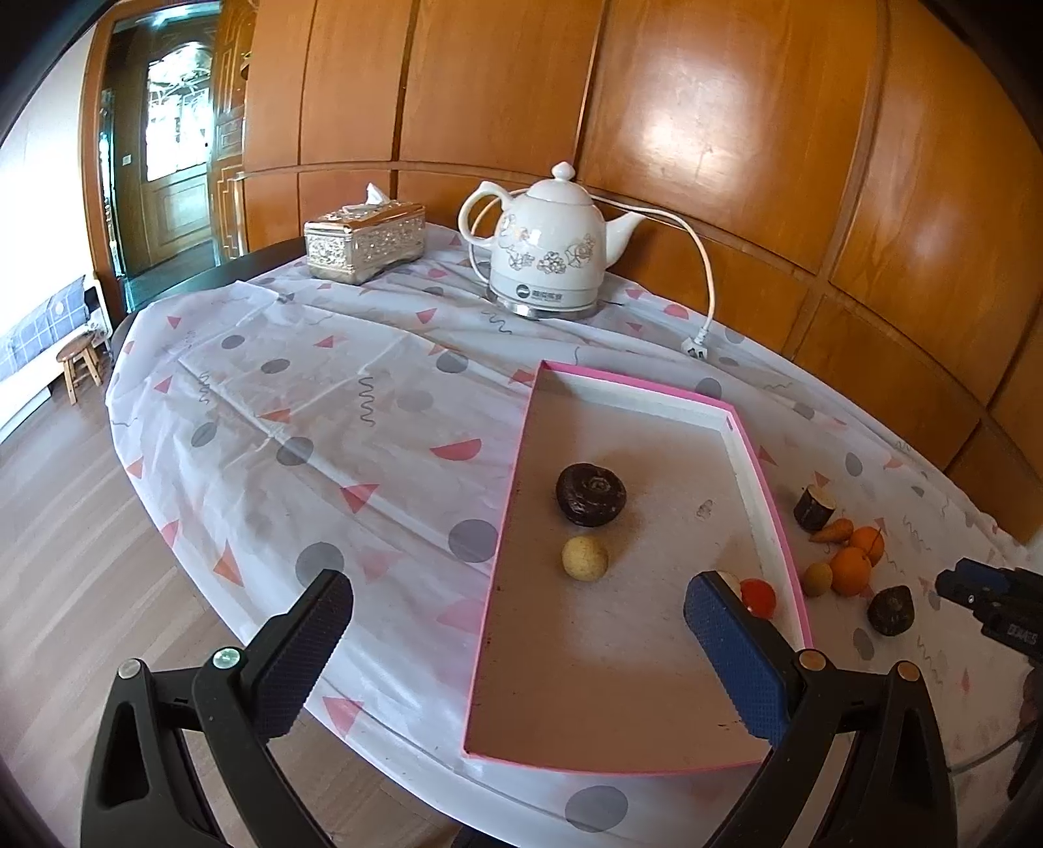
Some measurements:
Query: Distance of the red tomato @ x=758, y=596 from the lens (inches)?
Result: The camera is 7.8 in from the red tomato @ x=758, y=596.
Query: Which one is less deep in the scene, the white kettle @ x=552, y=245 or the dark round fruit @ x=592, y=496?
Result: I'd say the dark round fruit.
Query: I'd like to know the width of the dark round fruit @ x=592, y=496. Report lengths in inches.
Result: It's about 1.7 in across.
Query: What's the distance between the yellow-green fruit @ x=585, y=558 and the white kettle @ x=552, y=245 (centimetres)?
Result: It comes to 36.3 cm.
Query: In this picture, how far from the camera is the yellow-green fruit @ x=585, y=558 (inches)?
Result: The camera is 8.3 in from the yellow-green fruit @ x=585, y=558.
